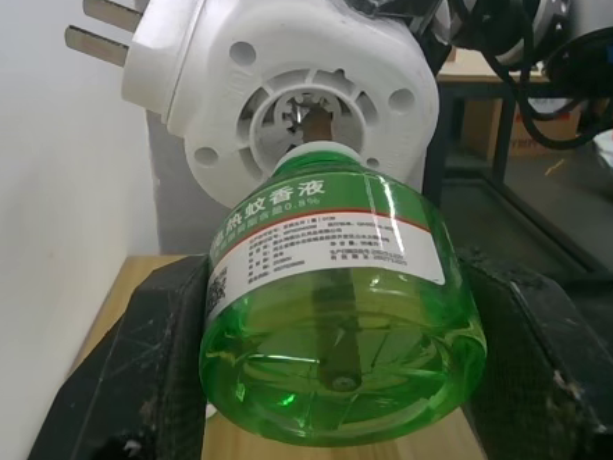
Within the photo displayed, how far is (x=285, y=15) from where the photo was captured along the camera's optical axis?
111 mm

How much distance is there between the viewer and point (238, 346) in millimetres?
72

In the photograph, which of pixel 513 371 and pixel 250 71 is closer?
pixel 513 371

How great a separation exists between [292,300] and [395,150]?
2.73 inches

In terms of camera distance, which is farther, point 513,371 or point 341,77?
point 341,77

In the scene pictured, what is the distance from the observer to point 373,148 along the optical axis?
129mm

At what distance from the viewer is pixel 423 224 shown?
0.08 m

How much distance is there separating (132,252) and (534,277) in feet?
1.94

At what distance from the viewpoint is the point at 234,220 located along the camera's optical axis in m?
0.09

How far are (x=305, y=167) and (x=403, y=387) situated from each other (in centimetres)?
3.6

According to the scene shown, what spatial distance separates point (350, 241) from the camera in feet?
0.24

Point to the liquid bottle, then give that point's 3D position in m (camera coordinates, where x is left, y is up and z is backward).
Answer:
(335, 323), at (-0.004, -0.012, -0.069)

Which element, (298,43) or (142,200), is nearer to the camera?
(298,43)

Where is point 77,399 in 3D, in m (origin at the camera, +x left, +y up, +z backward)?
(0.025, -0.019, -0.060)

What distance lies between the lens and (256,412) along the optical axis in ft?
0.27

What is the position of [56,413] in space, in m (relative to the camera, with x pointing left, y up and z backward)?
(0.028, -0.020, -0.060)

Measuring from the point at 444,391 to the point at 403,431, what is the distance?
1.1cm

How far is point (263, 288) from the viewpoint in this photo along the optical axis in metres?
0.07
